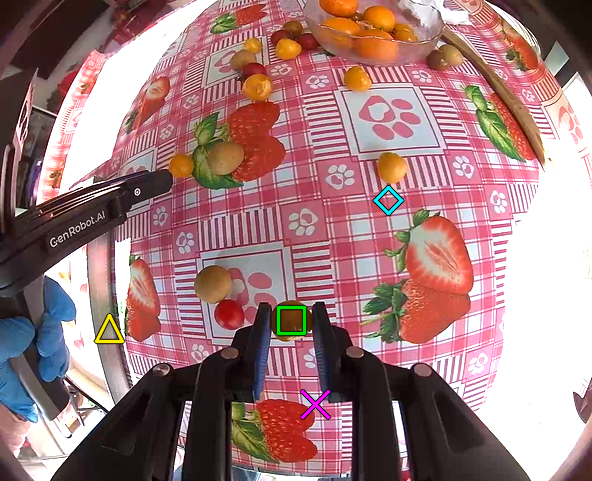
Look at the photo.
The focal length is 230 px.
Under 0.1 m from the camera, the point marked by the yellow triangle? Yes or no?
No.
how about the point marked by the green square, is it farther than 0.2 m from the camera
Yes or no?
No.
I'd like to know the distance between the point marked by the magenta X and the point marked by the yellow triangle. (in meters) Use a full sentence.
distance from the point marked by the magenta X to the point marked by the yellow triangle is roughly 0.225 m
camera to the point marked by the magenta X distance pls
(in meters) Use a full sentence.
The distance from the camera to the point marked by the magenta X is 0.142 m.
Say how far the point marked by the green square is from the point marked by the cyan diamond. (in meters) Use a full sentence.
The real-world distance between the point marked by the green square and the point marked by the cyan diamond is approximately 0.098 m.
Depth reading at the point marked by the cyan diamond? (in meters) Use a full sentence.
The camera is separated from the point marked by the cyan diamond by 0.138 m.
